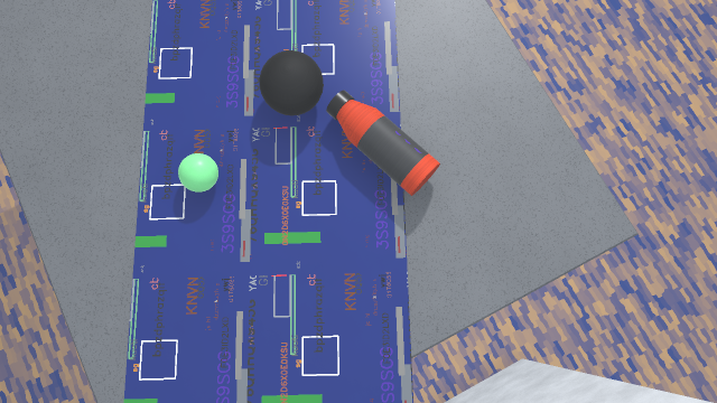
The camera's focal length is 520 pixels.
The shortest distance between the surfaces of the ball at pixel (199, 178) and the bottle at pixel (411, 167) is 5 in.
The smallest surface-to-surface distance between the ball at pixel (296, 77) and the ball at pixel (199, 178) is 3 in.
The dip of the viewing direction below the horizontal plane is 77 deg.
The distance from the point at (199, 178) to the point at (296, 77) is 5 in.
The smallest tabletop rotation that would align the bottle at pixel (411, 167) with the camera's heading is 45 deg.
